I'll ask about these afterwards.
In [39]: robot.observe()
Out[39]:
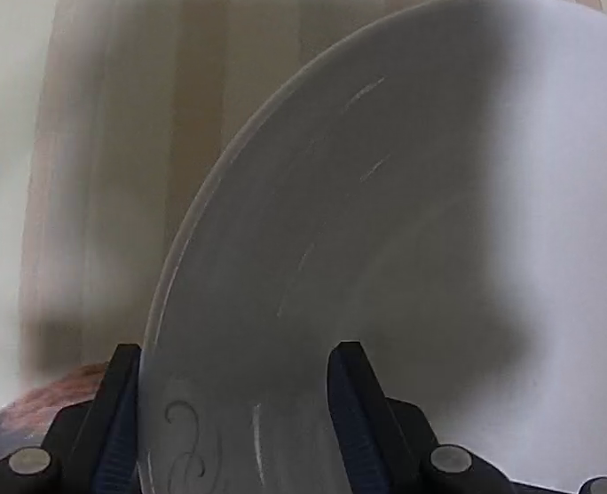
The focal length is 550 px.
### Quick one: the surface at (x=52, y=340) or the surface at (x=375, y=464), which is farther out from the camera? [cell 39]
Of the surface at (x=375, y=464) and the surface at (x=52, y=340), the one with the larger depth is the surface at (x=52, y=340).

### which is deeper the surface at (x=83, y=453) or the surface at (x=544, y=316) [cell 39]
Between the surface at (x=83, y=453) and the surface at (x=544, y=316), the more distant from the lens is the surface at (x=544, y=316).

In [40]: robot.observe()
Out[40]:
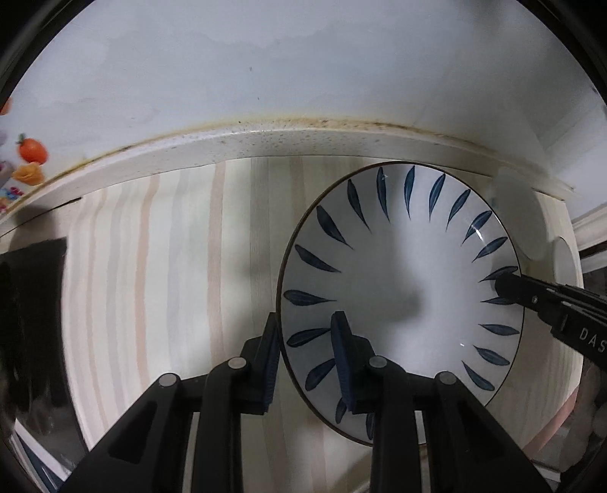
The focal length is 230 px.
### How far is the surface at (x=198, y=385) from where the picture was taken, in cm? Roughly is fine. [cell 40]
The range from the camera to the surface at (x=198, y=385) is 7 centimetres.

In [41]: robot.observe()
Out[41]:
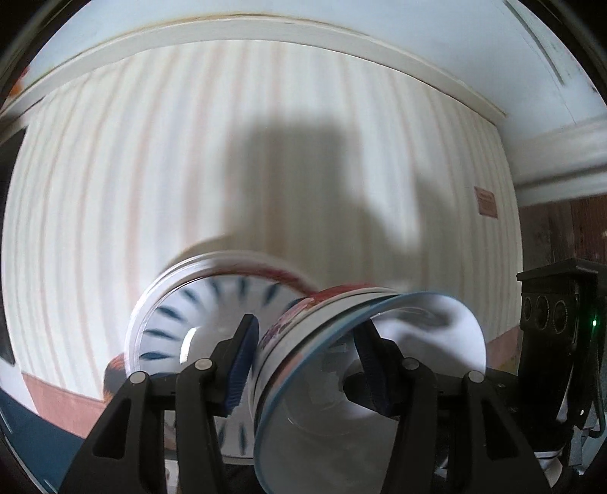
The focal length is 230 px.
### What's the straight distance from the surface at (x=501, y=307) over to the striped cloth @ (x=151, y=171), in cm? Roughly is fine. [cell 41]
Going straight from the surface at (x=501, y=307) to the striped cloth @ (x=151, y=171) covers 59 centimetres.

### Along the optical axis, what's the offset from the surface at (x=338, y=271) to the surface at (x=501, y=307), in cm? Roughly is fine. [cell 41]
Along the optical axis, the surface at (x=501, y=307) is offset behind the surface at (x=338, y=271) by 9 centimetres.

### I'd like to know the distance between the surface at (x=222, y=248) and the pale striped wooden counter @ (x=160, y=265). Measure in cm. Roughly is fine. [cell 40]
The Euclidean distance from the surface at (x=222, y=248) to the pale striped wooden counter @ (x=160, y=265) measures 8 centimetres.

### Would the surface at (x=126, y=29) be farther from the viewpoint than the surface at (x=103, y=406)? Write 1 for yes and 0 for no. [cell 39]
1

